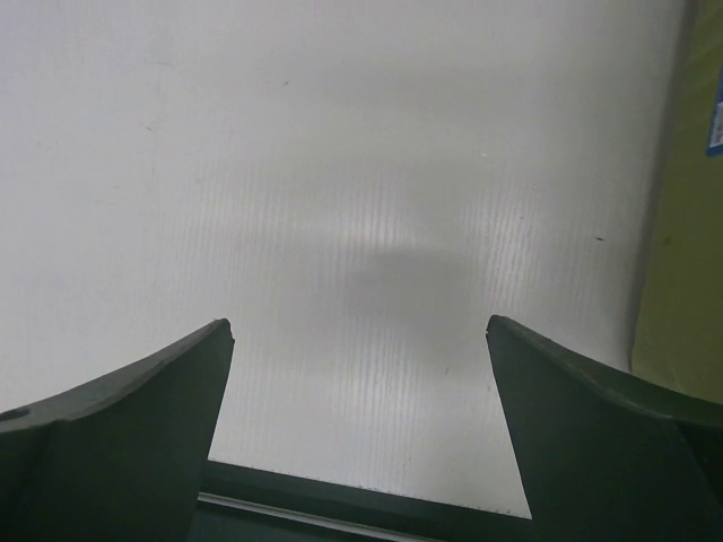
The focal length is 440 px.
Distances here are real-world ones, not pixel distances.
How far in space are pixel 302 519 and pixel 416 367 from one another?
14.1 cm

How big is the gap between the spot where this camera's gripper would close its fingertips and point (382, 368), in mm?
144

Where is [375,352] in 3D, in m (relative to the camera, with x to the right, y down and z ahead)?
(0.009, 0.051, 0.285)

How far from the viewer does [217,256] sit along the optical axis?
296 millimetres

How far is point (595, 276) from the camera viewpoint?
0.261m

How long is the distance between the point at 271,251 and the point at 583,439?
23.2 cm

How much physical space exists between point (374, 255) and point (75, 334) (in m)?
0.229

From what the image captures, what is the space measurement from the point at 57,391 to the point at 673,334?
394 millimetres

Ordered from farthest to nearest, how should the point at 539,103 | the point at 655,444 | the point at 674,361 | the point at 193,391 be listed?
the point at 539,103 > the point at 674,361 > the point at 193,391 > the point at 655,444

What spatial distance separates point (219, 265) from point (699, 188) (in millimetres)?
266

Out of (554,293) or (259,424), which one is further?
(259,424)

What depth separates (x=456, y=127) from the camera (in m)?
0.265

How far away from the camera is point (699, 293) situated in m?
0.177

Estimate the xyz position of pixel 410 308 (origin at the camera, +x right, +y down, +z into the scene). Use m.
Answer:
(0.031, 0.022, 0.279)

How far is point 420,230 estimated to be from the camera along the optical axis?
10.77 inches

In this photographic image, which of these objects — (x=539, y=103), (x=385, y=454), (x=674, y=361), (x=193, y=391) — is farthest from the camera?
(x=385, y=454)

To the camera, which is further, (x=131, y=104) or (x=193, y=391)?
(x=131, y=104)

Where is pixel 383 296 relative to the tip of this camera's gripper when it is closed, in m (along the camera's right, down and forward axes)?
(0.015, -0.003, 0.131)

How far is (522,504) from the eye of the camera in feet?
0.918

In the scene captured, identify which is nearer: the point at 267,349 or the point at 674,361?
the point at 674,361

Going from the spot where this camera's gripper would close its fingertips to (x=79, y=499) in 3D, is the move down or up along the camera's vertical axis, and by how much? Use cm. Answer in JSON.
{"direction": "down", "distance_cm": 1.9}

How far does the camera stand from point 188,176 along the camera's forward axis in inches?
11.56

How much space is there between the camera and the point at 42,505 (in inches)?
2.51

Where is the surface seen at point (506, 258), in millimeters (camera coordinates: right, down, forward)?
(88, -9, 267)

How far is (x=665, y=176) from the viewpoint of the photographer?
230mm

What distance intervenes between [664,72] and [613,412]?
252 mm

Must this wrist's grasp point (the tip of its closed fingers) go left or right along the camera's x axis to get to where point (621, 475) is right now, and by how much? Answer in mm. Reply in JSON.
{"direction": "right", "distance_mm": 45}
